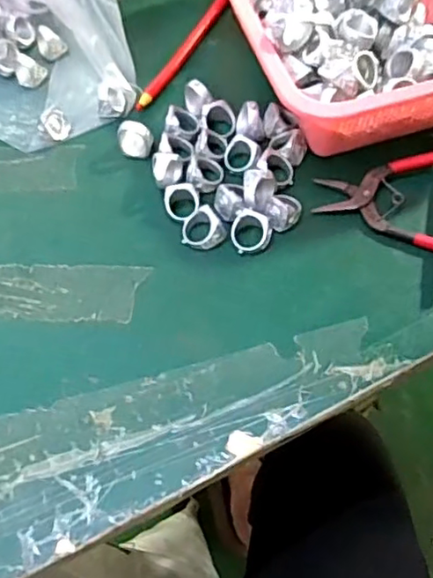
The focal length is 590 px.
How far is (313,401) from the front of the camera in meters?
0.35

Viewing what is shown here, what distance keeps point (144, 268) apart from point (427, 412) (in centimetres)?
81.0

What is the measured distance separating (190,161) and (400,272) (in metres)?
0.17

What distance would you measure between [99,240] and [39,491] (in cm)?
17.0

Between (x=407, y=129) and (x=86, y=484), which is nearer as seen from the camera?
(x=86, y=484)

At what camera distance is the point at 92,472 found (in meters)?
0.34

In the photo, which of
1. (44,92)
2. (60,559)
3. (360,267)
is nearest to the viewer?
(60,559)

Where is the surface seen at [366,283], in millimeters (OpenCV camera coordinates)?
(99, -3, 386)

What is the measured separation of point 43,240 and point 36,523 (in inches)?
7.51

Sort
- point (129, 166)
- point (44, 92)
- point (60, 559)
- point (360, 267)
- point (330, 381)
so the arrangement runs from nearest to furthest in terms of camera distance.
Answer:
1. point (60, 559)
2. point (330, 381)
3. point (360, 267)
4. point (129, 166)
5. point (44, 92)

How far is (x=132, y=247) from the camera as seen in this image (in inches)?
16.30

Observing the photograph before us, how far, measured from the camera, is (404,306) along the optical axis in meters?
0.38

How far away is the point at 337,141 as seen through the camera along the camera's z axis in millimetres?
416

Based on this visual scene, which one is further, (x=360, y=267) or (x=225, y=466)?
(x=360, y=267)

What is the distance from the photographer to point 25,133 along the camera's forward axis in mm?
479

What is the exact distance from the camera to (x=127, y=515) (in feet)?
1.07

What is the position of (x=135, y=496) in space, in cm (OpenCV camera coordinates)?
(-4.5, 11.7, 33.1)

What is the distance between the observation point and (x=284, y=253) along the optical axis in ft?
1.32

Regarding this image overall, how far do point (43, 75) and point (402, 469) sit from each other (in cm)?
84.8

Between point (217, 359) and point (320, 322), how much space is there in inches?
2.75

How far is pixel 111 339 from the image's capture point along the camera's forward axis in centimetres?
38.1

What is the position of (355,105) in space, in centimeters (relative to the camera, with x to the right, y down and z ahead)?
(9.2, -12.0, 39.1)

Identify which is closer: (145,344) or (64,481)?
(64,481)
